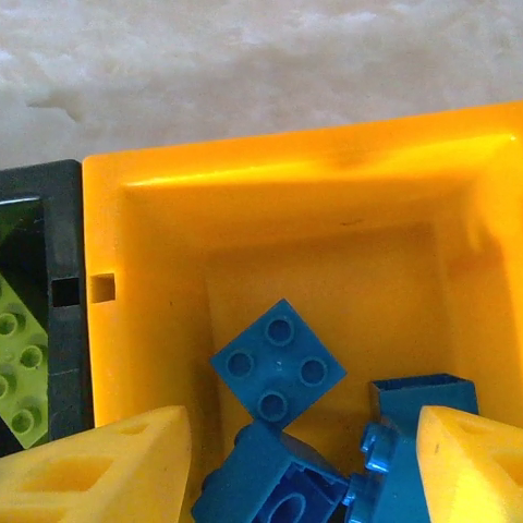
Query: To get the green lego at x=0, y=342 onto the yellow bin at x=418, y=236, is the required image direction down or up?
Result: up
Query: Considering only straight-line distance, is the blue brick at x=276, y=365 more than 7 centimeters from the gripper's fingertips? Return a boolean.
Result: False
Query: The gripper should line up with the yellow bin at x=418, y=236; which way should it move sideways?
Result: right
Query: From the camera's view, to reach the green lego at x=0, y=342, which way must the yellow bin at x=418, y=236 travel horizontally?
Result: left
